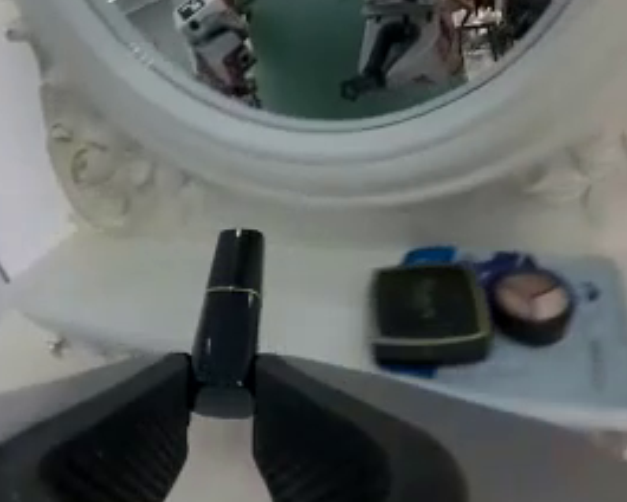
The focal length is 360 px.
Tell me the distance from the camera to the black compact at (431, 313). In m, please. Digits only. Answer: 0.210
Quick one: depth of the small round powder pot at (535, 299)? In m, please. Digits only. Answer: 0.206
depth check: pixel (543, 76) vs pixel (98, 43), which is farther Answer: pixel (98, 43)
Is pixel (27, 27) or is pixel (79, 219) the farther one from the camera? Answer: pixel (79, 219)
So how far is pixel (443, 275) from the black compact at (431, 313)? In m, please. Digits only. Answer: 0.033
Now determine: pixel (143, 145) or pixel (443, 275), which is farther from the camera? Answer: pixel (143, 145)
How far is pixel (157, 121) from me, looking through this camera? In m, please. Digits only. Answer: 0.253
